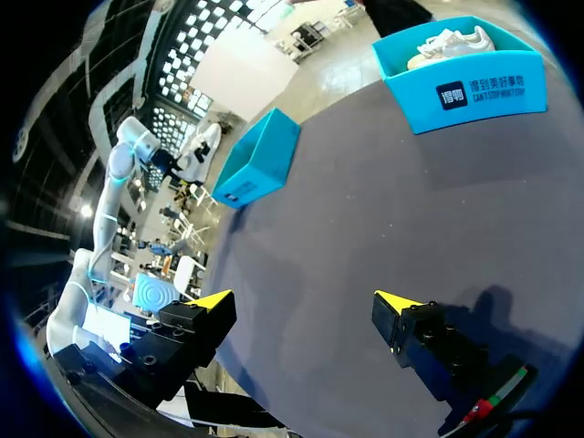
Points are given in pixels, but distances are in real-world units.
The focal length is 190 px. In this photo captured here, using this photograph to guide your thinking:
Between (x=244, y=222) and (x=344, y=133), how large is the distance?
488 mm

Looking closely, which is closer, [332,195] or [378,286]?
[378,286]

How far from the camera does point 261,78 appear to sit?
14.392 ft

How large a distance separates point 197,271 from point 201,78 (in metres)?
5.652

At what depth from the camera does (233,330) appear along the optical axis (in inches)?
20.10

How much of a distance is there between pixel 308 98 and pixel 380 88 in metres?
3.348

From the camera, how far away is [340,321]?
295 millimetres

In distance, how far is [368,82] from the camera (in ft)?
6.481

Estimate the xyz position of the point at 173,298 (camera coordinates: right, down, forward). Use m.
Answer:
(-2.202, 1.255, 2.501)

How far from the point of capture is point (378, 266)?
0.289 metres

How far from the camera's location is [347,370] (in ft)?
0.795

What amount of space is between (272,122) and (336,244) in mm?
495

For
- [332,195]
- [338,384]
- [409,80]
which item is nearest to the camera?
[409,80]

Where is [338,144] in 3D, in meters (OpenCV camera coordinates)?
(0.091, -0.219, 0.491)

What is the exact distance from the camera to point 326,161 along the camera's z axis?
497mm

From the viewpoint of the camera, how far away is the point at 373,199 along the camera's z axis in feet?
1.134

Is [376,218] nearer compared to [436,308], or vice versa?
[436,308]

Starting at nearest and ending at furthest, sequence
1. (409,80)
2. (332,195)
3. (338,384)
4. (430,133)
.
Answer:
1. (409,80)
2. (338,384)
3. (430,133)
4. (332,195)

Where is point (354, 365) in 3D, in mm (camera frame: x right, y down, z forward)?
(79, 226, 239)

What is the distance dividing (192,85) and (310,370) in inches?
280.52

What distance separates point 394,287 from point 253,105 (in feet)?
21.399

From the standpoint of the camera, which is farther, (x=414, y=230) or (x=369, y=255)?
(x=369, y=255)

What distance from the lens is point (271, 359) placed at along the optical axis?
36.1cm
